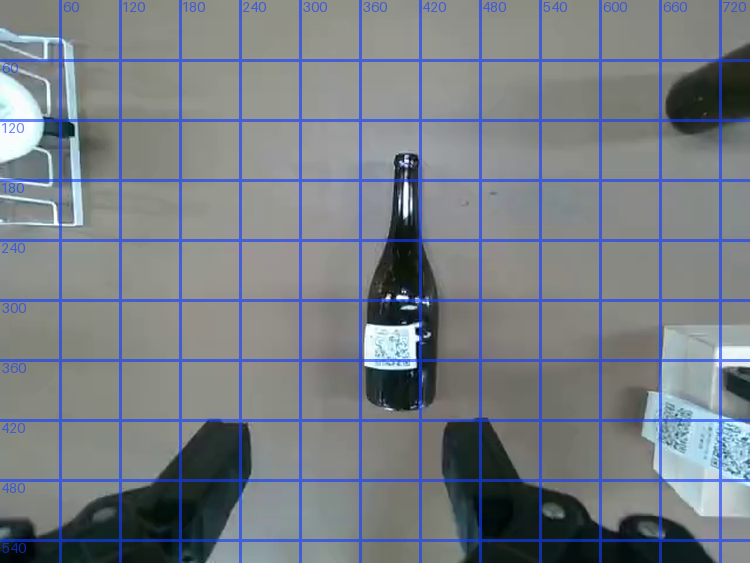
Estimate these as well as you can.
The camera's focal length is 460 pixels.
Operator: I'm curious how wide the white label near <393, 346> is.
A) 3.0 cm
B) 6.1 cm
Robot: B) 6.1 cm
